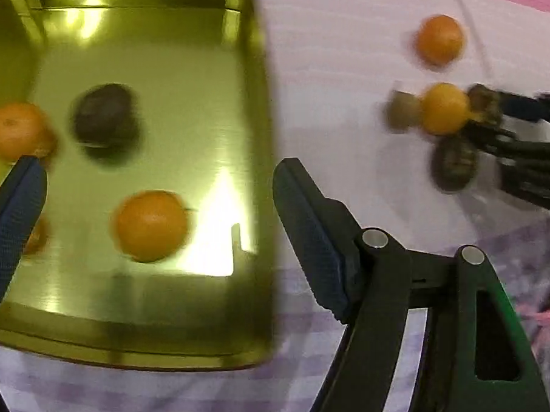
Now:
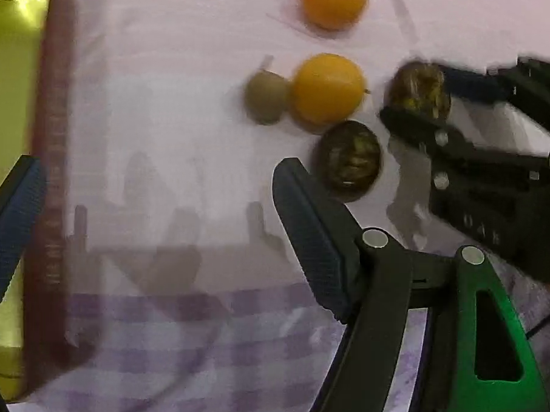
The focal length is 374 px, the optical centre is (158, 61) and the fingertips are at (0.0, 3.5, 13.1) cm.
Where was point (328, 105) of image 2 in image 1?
[446, 122]
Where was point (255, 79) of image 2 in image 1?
[395, 99]
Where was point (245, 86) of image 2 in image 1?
[385, 103]
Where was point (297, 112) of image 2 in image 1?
[424, 126]
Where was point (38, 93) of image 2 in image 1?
[251, 98]
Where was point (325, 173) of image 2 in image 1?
[440, 171]
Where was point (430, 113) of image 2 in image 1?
[490, 122]
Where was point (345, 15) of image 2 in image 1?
[450, 55]
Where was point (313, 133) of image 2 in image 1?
[430, 141]
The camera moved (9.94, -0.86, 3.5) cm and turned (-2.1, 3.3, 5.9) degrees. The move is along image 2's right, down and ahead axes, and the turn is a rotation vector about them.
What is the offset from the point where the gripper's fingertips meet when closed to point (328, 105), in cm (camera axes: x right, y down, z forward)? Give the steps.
In image 1: (446, 122)
Lens distortion: too large to triangulate
Depth: about 16.8 cm
Right of the camera: about 8.3 cm
Down from the camera: about 2.2 cm
Offset = (right, down, depth) - fingertips = (8.3, 2.2, 16.8) - (0.0, 3.5, 13.1) = (8.3, -1.3, 3.7) cm
Between the fingers? no
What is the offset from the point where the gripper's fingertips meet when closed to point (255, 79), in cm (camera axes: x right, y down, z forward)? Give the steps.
In image 1: (395, 99)
Lens distortion: too large to triangulate
Depth: about 18.4 cm
Right of the camera = (x - centre x) * depth / focal length = (255 - 158) * 18.4 / 374 = 4.8 cm
Down from the camera = (y - centre y) * depth / focal length = (79 - 61) * 18.4 / 374 = 0.9 cm
Offset = (right, down, depth) - fingertips = (4.8, 0.9, 18.4) - (0.0, 3.5, 13.1) = (4.8, -2.6, 5.3) cm
Between the fingers? no
